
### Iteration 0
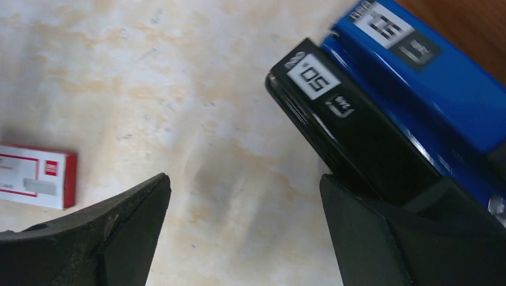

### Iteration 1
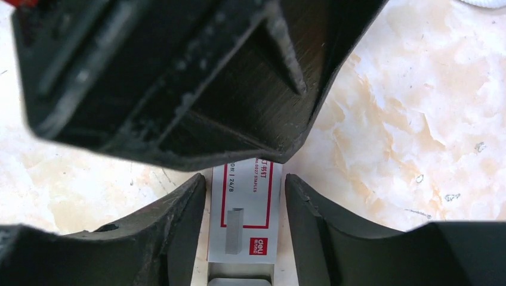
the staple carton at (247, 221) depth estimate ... 14.3 cm
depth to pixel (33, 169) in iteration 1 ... 14.5 cm
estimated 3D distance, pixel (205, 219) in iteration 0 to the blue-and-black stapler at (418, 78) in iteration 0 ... 13.9 cm
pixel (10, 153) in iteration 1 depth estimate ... 14.4 cm
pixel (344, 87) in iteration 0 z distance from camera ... 11.0 cm
